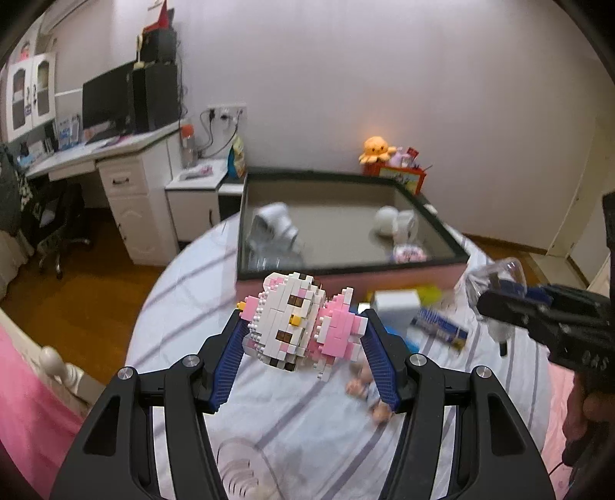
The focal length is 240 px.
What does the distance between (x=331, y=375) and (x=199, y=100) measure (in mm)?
1486

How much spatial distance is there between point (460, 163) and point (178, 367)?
5.947 ft

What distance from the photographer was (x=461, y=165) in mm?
1310

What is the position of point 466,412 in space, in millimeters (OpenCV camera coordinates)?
(55, 53, 51)

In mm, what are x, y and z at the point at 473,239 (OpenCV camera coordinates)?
(1521, -122, 1697)

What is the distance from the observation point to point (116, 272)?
3.683 ft

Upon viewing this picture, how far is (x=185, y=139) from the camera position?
3.648 ft

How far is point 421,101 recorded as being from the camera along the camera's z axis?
1.072m

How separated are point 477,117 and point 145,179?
198.8cm

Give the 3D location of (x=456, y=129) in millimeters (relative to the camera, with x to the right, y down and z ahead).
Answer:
(1017, -810, 1148)

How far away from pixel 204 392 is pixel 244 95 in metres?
1.420

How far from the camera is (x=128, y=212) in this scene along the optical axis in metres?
0.956

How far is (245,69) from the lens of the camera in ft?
3.243

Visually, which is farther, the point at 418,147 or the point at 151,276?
the point at 418,147

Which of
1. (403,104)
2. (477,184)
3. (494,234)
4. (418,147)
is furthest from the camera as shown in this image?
(494,234)

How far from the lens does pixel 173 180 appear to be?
110.1cm

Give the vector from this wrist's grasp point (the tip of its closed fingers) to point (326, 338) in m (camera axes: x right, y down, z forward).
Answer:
(0.010, 0.000, -0.038)

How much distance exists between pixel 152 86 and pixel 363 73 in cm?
110.9

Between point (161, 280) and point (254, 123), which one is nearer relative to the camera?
point (161, 280)

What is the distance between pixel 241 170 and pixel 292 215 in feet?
3.335

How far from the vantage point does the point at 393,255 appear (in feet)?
0.986

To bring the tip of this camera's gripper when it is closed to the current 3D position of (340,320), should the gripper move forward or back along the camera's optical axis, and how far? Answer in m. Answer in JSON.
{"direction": "back", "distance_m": 0.034}

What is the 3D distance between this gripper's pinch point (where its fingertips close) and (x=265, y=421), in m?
0.105

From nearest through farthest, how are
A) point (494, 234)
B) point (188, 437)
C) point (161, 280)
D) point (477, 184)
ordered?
1. point (188, 437)
2. point (161, 280)
3. point (477, 184)
4. point (494, 234)

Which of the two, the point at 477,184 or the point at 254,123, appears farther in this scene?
the point at 477,184

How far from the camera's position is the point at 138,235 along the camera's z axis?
1055mm

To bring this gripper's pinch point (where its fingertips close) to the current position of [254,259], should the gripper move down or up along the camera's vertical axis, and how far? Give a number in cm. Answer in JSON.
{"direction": "up", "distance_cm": 2.8}
